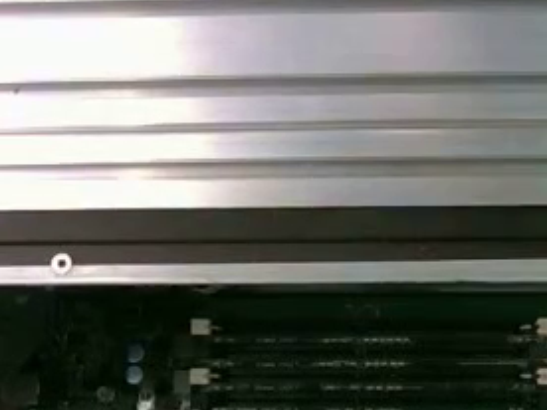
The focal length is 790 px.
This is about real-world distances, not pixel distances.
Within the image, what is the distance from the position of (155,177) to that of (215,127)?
1.42 inches

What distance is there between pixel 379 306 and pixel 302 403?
0.174 feet

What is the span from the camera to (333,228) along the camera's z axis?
19.0 centimetres

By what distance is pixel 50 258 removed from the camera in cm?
20.2

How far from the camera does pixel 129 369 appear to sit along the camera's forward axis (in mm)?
340

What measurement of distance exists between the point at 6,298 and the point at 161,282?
110 millimetres

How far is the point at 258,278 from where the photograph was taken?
193 mm

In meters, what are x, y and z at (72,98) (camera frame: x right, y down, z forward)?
(-0.093, -0.049, 0.399)

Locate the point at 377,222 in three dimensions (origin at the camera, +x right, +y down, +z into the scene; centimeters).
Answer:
(2.5, 0.4, 18.9)

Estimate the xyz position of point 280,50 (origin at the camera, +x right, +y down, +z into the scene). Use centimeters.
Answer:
(0.5, -7.2, 38.5)

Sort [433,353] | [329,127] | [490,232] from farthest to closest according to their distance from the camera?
[329,127]
[433,353]
[490,232]

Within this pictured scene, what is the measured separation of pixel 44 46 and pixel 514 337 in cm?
26.0

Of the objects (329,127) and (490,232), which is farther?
(329,127)

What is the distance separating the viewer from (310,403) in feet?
1.080

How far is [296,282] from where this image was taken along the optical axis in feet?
0.627

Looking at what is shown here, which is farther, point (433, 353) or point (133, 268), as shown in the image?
point (433, 353)

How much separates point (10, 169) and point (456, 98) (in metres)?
0.212

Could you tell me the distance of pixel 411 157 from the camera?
363 mm

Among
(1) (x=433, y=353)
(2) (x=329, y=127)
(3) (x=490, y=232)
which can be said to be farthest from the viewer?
(2) (x=329, y=127)

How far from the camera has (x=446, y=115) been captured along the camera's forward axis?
0.364 metres

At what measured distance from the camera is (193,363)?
338mm

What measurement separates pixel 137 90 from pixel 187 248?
0.212 meters
